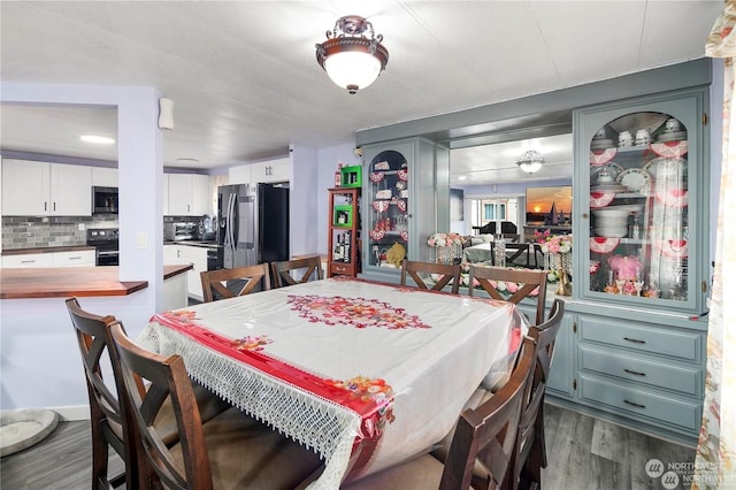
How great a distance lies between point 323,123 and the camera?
334 centimetres

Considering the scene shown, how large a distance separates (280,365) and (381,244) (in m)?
2.60

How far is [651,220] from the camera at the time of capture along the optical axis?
7.37 ft

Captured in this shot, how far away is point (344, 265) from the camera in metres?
3.81

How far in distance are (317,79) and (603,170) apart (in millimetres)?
2023

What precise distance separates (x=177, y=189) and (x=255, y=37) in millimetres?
5005

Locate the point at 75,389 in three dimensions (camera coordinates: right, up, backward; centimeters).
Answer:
(-192, -95, -228)

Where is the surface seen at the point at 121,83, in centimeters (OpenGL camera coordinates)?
(-166, 109, -233)

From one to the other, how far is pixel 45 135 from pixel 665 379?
595 cm

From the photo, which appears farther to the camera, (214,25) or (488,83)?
(488,83)

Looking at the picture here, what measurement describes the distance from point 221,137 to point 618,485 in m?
4.39

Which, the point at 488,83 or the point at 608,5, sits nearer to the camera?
the point at 608,5

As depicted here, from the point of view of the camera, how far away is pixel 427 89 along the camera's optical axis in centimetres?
246

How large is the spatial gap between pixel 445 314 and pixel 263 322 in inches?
32.5

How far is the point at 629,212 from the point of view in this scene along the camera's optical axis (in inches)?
91.6

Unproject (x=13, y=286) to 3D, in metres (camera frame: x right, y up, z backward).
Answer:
(-2.23, -0.26, -2.18)

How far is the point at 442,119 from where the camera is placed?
301 cm

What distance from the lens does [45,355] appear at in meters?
2.24

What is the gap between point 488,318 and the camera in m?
1.60

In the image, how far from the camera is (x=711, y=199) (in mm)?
2008

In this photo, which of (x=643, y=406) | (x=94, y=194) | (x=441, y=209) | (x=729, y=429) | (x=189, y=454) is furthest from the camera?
(x=94, y=194)

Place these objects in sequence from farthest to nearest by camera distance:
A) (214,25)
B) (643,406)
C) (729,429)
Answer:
(643,406)
(214,25)
(729,429)
